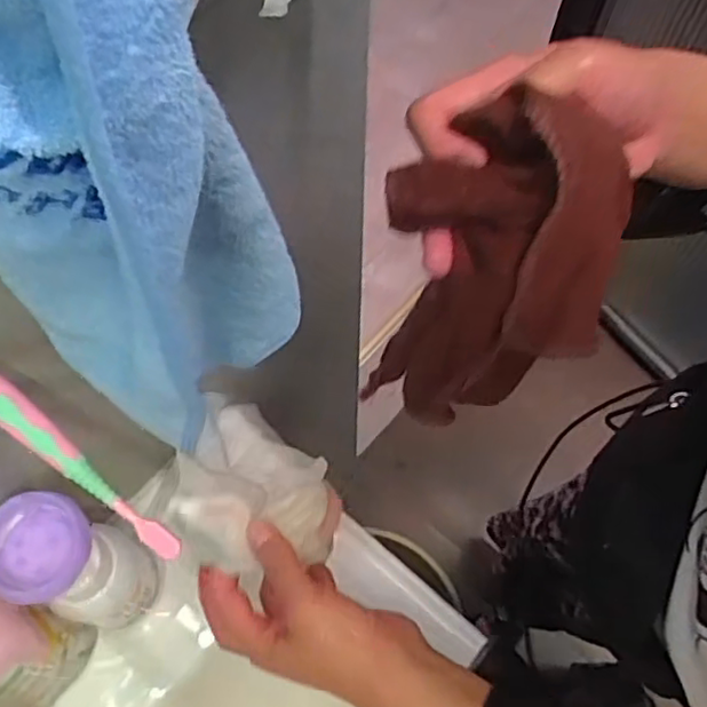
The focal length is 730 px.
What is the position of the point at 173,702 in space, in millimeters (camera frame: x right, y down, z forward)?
(-151, 292, 599)

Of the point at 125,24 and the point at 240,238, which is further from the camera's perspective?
the point at 240,238

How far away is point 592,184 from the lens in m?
0.312

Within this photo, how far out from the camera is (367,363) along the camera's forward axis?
4.994 feet

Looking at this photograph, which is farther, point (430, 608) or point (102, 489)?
point (430, 608)

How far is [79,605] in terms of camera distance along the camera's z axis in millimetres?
499

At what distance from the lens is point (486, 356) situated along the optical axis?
0.326 meters

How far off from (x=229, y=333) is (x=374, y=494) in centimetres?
111.0

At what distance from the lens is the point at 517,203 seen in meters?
0.304

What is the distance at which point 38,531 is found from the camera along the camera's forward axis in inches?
17.47

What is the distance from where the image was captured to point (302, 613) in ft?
1.279

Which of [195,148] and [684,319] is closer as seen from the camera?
[195,148]

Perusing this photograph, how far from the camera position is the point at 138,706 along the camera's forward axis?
58.3 centimetres

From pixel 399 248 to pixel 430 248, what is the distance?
1.459 meters

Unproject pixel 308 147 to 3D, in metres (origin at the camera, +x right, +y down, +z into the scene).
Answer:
(-0.031, -0.143, 0.507)

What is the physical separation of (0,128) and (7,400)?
7.19 inches

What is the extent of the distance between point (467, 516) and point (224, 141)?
1.293 meters

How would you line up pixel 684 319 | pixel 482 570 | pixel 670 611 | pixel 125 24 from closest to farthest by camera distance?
pixel 125 24 < pixel 670 611 < pixel 482 570 < pixel 684 319

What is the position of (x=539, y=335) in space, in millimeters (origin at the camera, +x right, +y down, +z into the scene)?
(84, -8, 333)

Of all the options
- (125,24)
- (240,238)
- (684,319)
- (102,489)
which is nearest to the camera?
(125,24)

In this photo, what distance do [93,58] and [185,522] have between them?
0.989 feet

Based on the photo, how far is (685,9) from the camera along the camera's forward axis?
3.444 feet

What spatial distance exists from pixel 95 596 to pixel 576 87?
17.05 inches
